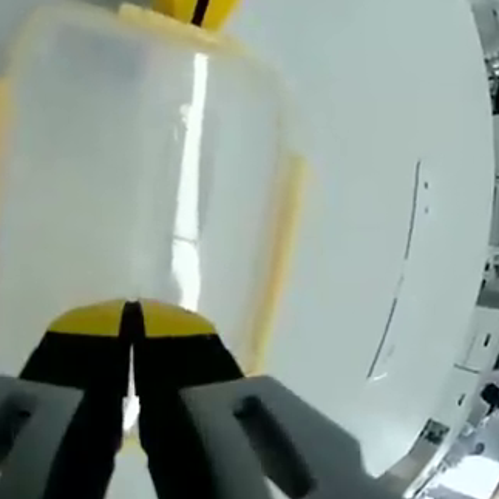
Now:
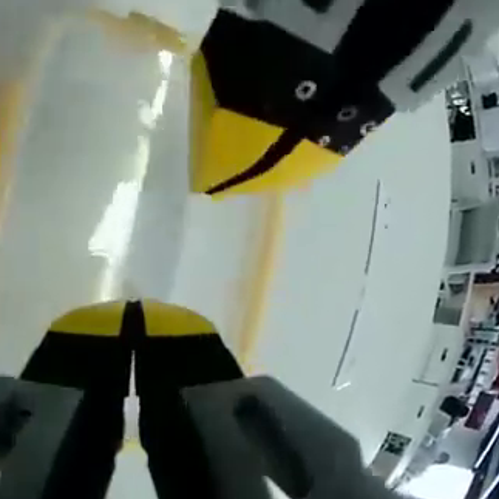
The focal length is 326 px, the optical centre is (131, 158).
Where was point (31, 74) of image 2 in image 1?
[33, 75]
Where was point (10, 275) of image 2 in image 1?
[22, 271]
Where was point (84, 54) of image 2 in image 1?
[85, 49]
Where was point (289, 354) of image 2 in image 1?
[320, 347]
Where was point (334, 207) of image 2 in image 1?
[368, 190]
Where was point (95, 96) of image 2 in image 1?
[98, 90]
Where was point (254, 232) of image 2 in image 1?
[278, 220]
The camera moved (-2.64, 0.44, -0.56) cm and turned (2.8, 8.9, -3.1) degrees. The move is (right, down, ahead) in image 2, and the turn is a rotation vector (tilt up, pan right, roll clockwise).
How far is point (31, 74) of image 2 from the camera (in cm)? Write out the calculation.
Match in image 1: (33, 75)
Lens distortion: too large to triangulate
Depth by eye ~ 18.9 cm
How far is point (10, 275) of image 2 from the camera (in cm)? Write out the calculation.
Match in image 1: (22, 271)
Lens distortion: too large to triangulate
Depth by eye ~ 17.2 cm
